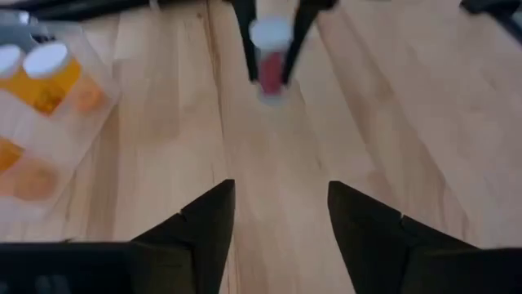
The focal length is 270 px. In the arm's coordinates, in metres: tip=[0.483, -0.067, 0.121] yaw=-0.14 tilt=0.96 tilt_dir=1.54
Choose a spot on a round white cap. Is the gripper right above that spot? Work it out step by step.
Round white cap: at (13, 64)
Spot straight below the gripper: (299, 258)
Gap right in the image ≈ -0.272 m
Gap up in the image ≈ 0.176 m
Image right, in the arm's axes = (cos(yaw), sin(yaw)) = (cos(-0.14), sin(-0.14)) = (0.990, -0.140)
Image up, in the arm's axes = (-sin(yaw), cos(yaw)) = (0.140, 0.990)
Move = gap right × image right + gap up × image up = -0.272 × (0.990, -0.140) + 0.176 × (0.140, 0.990) = (-0.245, 0.212) m
Goal = tip + move = (0.483, -0.067) + (-0.245, 0.212) = (0.238, 0.145) m
Distance to move = √((-0.245)² + 0.212²) = 0.324 m
Lined up (within 0.02 m)? 0.324 ≥ 0.02, so no
